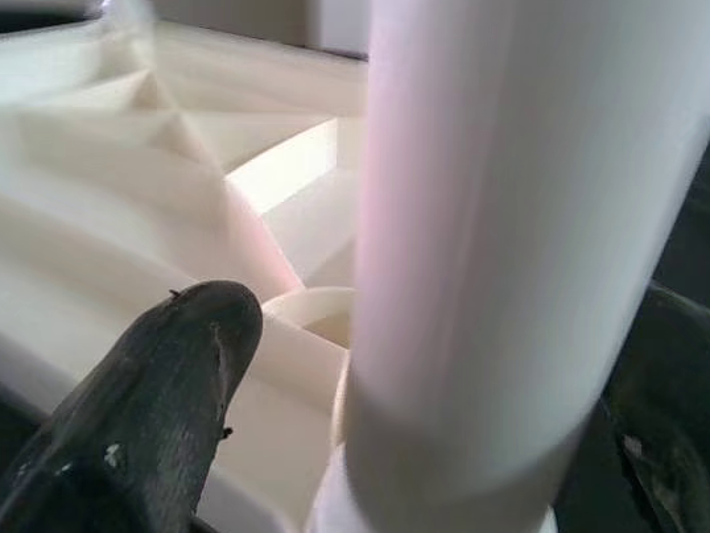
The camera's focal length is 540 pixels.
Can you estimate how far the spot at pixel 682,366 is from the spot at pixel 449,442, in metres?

0.033 metres

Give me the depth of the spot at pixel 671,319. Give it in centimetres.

6.9 centimetres

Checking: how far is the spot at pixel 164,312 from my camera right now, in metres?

0.080 metres

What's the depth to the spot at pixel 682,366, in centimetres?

6.8 centimetres

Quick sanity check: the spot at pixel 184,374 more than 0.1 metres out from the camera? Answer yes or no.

No

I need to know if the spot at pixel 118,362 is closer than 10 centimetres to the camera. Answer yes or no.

Yes

